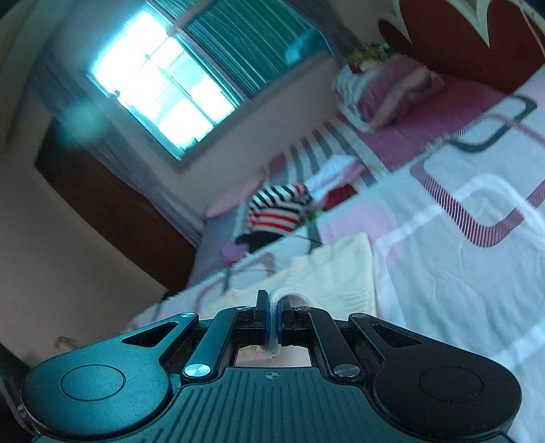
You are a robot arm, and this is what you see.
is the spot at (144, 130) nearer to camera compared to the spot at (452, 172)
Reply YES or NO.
NO
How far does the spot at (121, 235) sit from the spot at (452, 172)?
279.4 cm
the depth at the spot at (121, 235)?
237.4 cm
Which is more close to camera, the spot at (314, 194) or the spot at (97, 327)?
The spot at (314, 194)
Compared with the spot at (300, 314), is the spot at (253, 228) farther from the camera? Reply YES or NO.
YES
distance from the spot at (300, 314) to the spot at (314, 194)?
101.1 cm
